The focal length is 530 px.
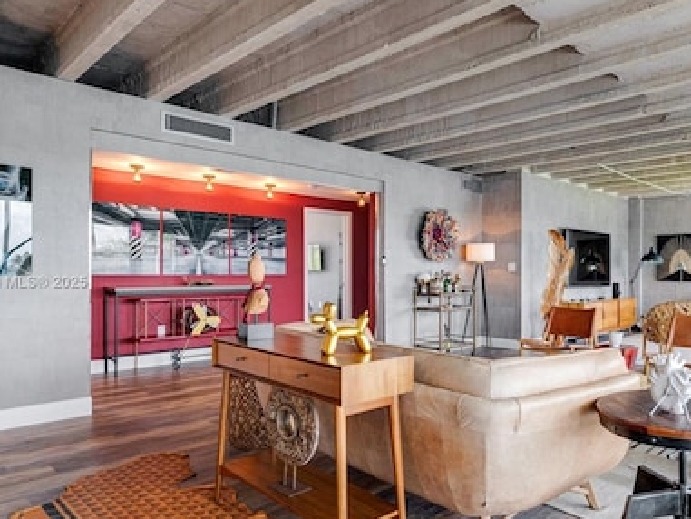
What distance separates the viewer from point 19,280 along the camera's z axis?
14.5ft

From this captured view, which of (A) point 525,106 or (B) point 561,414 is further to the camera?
(A) point 525,106

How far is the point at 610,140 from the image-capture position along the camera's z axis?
5.79 metres

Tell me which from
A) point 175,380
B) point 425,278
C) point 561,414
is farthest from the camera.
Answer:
point 425,278

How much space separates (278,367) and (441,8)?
7.14ft

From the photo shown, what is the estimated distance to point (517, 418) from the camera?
192 cm

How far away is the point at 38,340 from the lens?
4478 mm

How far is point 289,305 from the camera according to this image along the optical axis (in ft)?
25.7

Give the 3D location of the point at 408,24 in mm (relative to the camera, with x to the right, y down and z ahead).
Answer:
(398, -1398, 3232)

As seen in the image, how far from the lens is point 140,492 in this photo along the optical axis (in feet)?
9.49

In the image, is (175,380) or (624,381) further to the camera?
(175,380)

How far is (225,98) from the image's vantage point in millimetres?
5179

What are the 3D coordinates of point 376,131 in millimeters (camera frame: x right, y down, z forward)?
(350, -1304, 5558)

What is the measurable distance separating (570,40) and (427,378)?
7.74 feet

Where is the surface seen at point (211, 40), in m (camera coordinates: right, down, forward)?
(-0.86, -1.45, 3.85)

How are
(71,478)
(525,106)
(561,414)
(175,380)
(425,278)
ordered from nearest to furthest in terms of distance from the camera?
(561,414) → (71,478) → (525,106) → (175,380) → (425,278)

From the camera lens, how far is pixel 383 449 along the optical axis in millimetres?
2360

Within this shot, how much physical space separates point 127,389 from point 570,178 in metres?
6.73

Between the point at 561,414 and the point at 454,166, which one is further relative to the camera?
the point at 454,166

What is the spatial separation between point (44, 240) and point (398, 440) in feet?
11.6

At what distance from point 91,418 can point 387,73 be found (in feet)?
11.8

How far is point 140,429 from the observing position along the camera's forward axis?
4.12 m

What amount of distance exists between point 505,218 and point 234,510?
20.2ft
